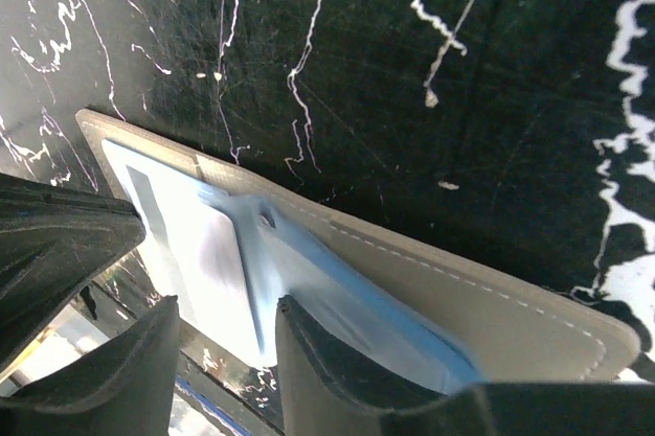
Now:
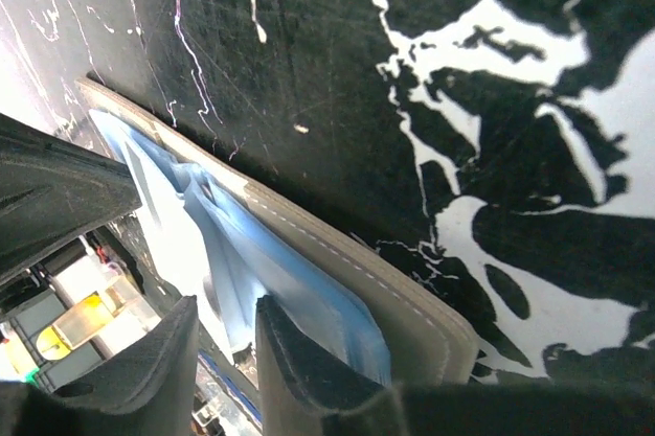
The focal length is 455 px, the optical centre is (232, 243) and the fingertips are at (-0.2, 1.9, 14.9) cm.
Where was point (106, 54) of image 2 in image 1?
[143, 93]
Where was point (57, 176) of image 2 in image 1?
[65, 230]
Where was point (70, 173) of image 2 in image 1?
[79, 224]
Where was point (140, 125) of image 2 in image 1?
[172, 159]
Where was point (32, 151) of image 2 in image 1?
[39, 210]
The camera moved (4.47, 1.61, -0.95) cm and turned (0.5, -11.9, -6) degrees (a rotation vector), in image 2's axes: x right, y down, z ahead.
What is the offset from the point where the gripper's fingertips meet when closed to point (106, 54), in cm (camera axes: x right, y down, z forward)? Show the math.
Match in image 1: (143, 93)
Lens distortion: small
Without the rotation = (143, 93) rotated by (-0.5, 11.9, 6) degrees = (254, 96)
Shift in x = 254 - 106 = 148 px
Pixels from centre = 254 - 232 = 22 px
Depth = (focal length · move right - pixels from centre · move ahead) / shift = (455 · 4.47 - 22 · (-0.95)) / 148 = (2033.85 - (-20.9)) / 148 = 2054.75 / 148 = 13.9 cm
Right of the camera = (x - centre x) · depth / focal length = (106 - 232) · 13.9 / 455 = -3.8 cm
Down from the camera = (y - centre y) · depth / focal length = (54 - 243) · 13.9 / 455 = -5.8 cm
Offset = (right, down, depth) - fingertips = (-3.8, -5.8, 13.9) - (-0.2, 1.9, 14.9) = (-3.6, -7.7, -1.0) cm
Would the fingertips close on that exact spot? no
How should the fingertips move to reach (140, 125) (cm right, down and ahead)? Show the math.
Match in image 1: (172, 159)
Lens distortion: small
Without the rotation = (172, 159) rotated by (-0.5, 11.9, 6) degrees = (276, 163)
Shift in x = 276 - 140 = 136 px
Pixels from centre = 276 - 232 = 44 px
Depth = (focal length · move right - pixels from centre · move ahead) / shift = (455 · 4.47 - 44 · (-0.95)) / 136 = (2033.85 - (-41.8)) / 136 = 2075.65 / 136 = 15.3 cm
Right of the camera = (x - centre x) · depth / focal length = (140 - 232) · 15.3 / 455 = -3.1 cm
Down from the camera = (y - centre y) · depth / focal length = (125 - 243) · 15.3 / 455 = -4.0 cm
Offset = (right, down, depth) - fingertips = (-3.1, -4.0, 15.3) - (-0.2, 1.9, 14.9) = (-2.9, -5.9, 0.4) cm
Would the fingertips close on that exact spot? no
